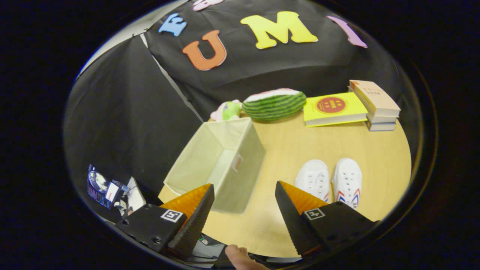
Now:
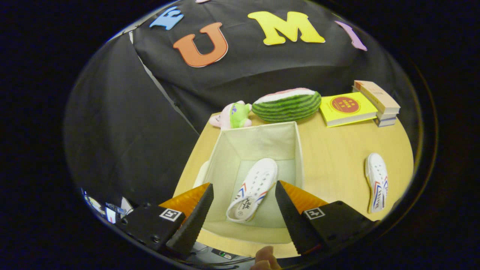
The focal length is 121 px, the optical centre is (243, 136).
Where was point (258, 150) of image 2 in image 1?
[231, 141]
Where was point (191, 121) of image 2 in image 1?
[200, 115]
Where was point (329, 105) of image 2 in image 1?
[314, 105]
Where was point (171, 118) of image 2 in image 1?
[183, 112]
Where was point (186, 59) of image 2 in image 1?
[194, 63]
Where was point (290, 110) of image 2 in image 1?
[268, 109]
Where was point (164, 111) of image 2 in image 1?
[178, 105]
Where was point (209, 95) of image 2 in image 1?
[214, 94]
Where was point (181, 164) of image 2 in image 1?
hidden
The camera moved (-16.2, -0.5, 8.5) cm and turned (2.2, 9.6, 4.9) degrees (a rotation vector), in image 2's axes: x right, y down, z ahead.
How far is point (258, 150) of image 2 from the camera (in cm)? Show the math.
Match in image 1: (231, 141)
Lens distortion: small
Corrected for the turn = (231, 141) rotated by (-2.2, -9.6, -4.9) degrees = (211, 148)
Shift in x = 211 − 258 = -47 px
Pixels from centre = 211 − 243 = -32 px
Depth = (focal length × move right − pixels from centre × move ahead) / shift = (121 × (-16.2) − (-32) × 8.5) / (-47) = (-1960.2 − (-272)) / (-47) = -1688.2 / (-47) = 35.9 cm
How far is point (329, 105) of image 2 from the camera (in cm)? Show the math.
Match in image 1: (314, 105)
Lens distortion: too large to triangulate
Depth ≈ 42.3 cm
